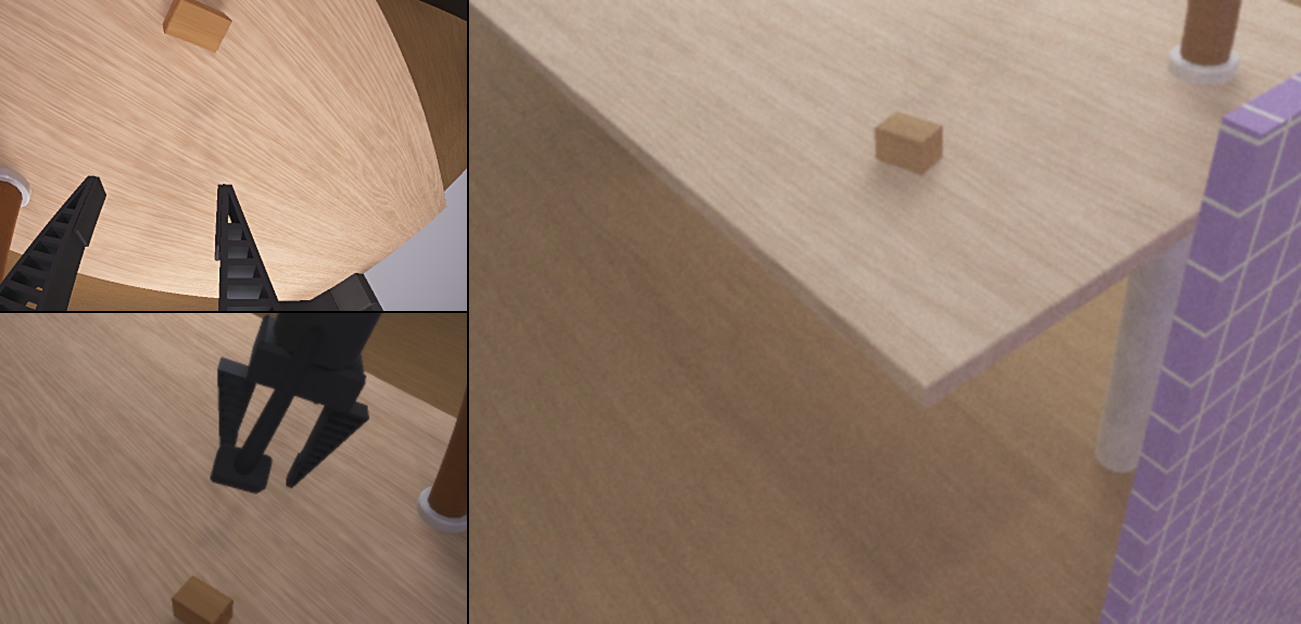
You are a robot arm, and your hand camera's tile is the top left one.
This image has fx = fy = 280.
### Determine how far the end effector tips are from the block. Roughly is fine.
0.22 m

